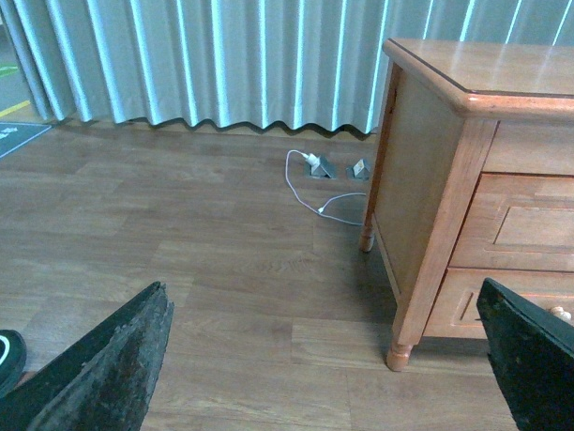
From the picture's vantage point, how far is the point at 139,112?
1697mm

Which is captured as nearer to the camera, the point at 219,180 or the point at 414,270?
the point at 414,270

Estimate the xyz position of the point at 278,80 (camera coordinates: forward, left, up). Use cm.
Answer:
(160.9, 3.8, 57.8)

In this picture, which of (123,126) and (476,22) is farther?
(123,126)

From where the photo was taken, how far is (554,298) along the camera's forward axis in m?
0.564

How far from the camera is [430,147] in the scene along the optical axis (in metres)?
0.514

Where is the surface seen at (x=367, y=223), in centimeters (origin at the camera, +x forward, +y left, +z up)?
(95.8, -20.4, -1.9)

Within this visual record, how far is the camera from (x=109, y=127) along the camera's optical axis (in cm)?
173.2

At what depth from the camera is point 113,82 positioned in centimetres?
159.4

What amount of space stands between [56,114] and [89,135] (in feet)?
0.661

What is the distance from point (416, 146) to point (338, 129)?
1.227 m

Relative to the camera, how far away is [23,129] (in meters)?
1.681

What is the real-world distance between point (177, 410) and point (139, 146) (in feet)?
3.913

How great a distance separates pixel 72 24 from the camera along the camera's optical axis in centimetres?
148.3

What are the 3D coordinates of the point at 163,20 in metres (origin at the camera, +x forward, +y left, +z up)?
(1.474, 0.486, 0.770)

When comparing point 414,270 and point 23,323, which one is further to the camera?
point 23,323

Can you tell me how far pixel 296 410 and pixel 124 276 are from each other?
1.720 feet

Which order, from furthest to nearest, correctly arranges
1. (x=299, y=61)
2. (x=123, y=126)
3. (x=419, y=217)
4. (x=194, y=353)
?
1. (x=123, y=126)
2. (x=299, y=61)
3. (x=194, y=353)
4. (x=419, y=217)

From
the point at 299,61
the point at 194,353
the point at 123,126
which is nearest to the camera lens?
the point at 194,353

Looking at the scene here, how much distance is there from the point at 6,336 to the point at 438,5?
1676 mm

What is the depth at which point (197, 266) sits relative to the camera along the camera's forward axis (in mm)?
938

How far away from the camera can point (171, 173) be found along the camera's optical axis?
1359mm

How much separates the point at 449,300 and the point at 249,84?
4.347 feet
